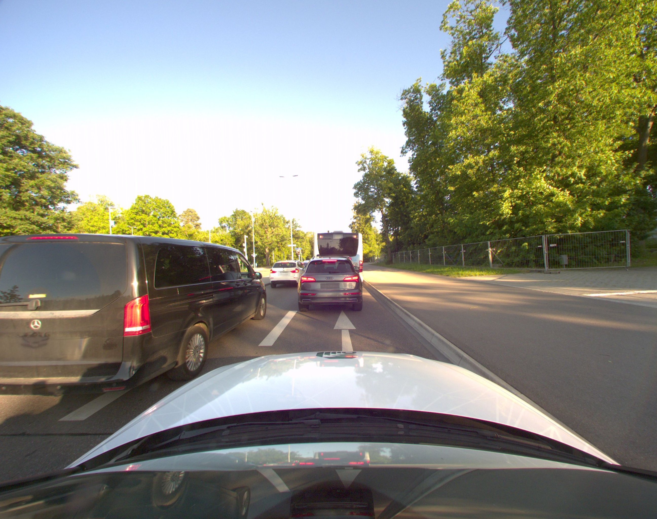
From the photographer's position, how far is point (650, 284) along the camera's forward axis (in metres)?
7.71

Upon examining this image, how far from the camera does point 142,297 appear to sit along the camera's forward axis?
96.2 inches

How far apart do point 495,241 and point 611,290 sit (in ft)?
34.7

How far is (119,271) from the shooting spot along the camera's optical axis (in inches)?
91.8

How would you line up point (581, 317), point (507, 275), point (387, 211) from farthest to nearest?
point (387, 211)
point (507, 275)
point (581, 317)

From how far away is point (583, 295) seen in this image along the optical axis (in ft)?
22.1

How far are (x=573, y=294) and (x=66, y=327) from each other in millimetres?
10454

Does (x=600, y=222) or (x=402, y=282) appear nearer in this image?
(x=402, y=282)

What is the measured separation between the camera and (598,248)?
562 inches

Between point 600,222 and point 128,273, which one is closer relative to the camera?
point 128,273

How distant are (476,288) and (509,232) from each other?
32.9ft

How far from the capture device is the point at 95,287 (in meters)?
2.28

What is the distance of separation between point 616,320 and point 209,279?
23.2ft

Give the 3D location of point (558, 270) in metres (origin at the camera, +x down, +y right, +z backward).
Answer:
(0.67, 12.53, -13.66)

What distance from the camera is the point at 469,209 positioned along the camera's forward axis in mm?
21144

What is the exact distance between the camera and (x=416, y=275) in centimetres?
1692

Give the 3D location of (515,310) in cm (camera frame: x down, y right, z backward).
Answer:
(119, 423, -570)

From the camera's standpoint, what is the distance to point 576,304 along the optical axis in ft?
19.1

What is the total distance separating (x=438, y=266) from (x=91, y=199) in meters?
91.8

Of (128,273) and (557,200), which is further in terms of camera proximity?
(557,200)

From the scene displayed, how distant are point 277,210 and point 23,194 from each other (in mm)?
47944

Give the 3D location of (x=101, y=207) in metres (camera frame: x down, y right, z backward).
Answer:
(-14.15, -66.14, -70.02)

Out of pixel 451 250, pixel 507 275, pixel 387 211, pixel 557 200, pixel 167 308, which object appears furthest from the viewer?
pixel 387 211
